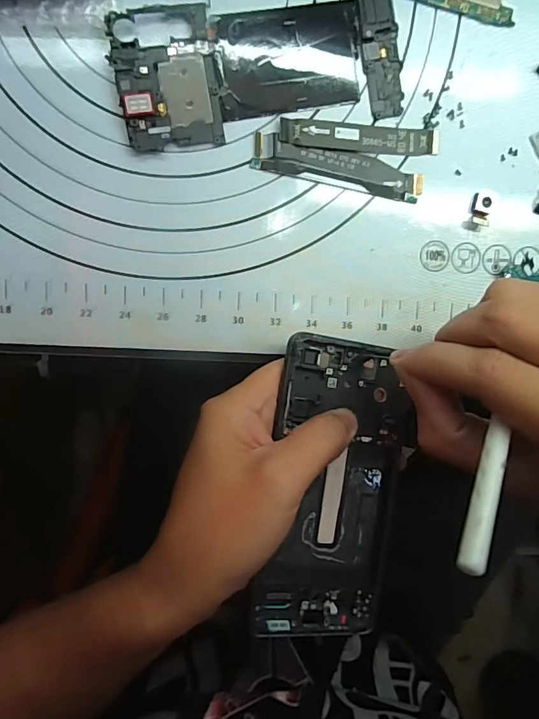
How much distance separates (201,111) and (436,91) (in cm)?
12.5

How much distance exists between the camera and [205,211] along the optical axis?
0.771 ft

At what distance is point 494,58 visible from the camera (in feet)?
0.772

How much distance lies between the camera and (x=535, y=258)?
249mm

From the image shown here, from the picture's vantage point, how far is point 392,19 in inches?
9.01

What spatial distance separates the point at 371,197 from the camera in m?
0.238

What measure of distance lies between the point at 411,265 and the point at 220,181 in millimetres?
113

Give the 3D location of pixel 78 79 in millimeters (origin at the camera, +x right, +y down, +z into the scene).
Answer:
(-96, -140, 221)

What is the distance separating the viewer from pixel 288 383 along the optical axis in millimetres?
221

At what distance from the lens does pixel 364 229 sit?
240 millimetres

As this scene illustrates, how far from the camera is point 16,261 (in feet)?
0.744

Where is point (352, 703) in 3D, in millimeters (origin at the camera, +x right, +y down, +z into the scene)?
(48, 198, 254)

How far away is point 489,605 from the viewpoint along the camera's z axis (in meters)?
1.070

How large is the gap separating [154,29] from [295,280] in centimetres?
14.2

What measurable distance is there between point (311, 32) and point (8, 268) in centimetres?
19.8

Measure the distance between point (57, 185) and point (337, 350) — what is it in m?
0.167

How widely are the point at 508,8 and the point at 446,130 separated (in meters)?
0.068

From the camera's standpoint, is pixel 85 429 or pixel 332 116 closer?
pixel 332 116

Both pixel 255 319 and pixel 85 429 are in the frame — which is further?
pixel 85 429

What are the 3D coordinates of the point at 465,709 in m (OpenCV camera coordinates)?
(0.459, 0.821, 1.036)
